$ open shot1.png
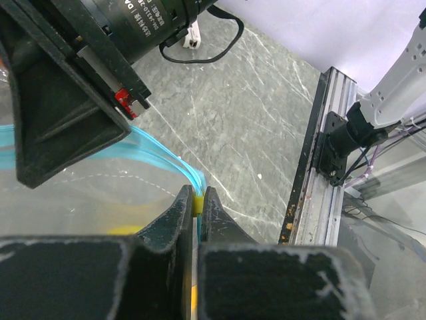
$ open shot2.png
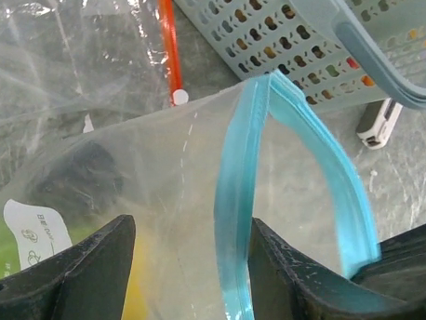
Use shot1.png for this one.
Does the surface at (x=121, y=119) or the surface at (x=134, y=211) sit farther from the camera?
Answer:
The surface at (x=134, y=211), it's more distant.
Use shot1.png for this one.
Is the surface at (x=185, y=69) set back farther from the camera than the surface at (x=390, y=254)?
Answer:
nope
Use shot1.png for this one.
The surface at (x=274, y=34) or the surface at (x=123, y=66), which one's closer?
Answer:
It's the surface at (x=123, y=66).
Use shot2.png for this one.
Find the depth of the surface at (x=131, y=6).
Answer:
Estimated at 14.7 inches.
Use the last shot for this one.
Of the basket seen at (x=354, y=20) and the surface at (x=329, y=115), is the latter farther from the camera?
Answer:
yep
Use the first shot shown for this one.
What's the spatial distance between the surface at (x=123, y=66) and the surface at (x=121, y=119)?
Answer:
approx 1.3 inches
